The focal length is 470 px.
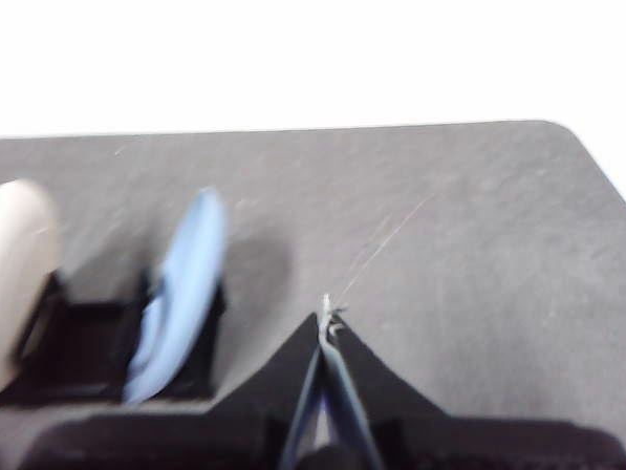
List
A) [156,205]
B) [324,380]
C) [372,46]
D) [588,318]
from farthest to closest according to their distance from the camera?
[372,46], [156,205], [588,318], [324,380]

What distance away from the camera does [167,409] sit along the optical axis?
1.502 feet

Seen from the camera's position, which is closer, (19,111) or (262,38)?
(262,38)

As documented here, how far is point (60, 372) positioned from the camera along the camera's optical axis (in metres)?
0.482

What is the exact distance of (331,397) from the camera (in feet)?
0.353

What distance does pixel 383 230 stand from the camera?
2.064 ft

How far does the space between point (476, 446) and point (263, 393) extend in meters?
0.042

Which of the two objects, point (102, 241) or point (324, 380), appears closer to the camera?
point (324, 380)

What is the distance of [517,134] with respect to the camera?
2.597ft

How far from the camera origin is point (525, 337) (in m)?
0.504

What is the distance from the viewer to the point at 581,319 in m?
0.519

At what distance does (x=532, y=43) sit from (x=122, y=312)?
693 mm

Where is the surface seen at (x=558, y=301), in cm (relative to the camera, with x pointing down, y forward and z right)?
(7.6, 53.7, 28.1)

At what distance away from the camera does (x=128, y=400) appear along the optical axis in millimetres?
451

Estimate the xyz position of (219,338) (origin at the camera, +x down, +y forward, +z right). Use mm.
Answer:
(112, 516, -101)

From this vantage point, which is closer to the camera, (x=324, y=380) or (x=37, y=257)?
(x=324, y=380)

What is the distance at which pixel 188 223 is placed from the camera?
1.633 ft

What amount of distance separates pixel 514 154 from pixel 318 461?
75.1cm

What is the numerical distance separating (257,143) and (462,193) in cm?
33.8

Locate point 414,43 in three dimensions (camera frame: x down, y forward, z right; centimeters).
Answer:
(-29.3, 72.1, 15.6)

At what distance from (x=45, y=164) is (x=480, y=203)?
0.660 metres

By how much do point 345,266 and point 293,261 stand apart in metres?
0.066

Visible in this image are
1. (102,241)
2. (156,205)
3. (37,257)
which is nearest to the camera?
(37,257)
